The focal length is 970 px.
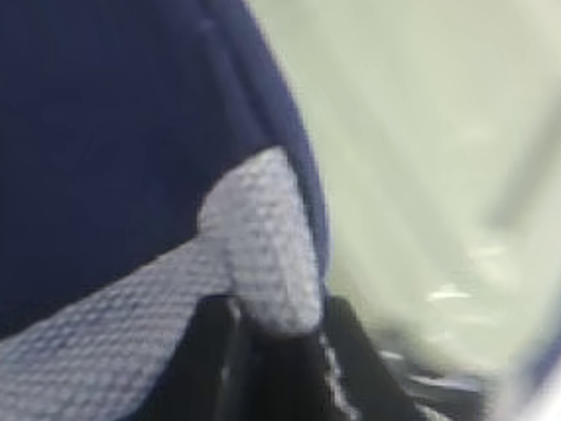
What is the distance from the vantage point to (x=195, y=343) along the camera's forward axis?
0.344 feet

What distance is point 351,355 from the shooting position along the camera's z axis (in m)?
0.102

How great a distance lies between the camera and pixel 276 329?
0.344ft

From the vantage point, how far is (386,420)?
8.8 centimetres

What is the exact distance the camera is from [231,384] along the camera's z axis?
0.095m

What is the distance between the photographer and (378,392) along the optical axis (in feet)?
0.312
